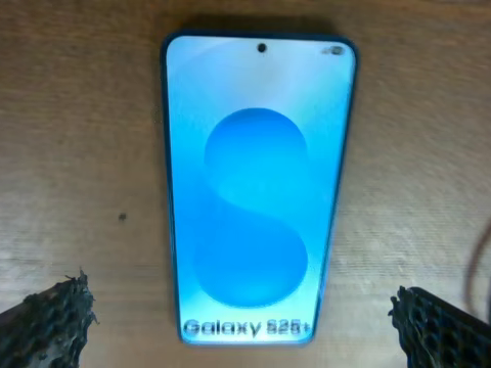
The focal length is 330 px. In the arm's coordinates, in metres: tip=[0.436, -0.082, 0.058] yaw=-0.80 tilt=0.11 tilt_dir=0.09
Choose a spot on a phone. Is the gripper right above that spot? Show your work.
Phone: at (259, 87)
Where the gripper would land: (238, 213)
Error right in the image ≈ 0.008 m
Error up in the image ≈ 0.055 m
Image right, in the arm's axes = (cos(yaw), sin(yaw)) = (cos(-0.80), sin(-0.80)) = (0.697, -0.717)
Image up, in the arm's axes = (-sin(yaw), cos(yaw)) = (0.717, 0.697)
Move = error right × image right + error up × image up = 0.008 × (0.697, -0.717) + 0.055 × (0.717, 0.697) = (0.045, 0.033) m
New position = tip + move = (0.436, -0.082) + (0.045, 0.033) = (0.481, -0.049) m
Distance to move = √(0.045² + 0.033²) = 0.056 m
Lined up (within 0.02 m)? 0.056 ≥ 0.02, so no
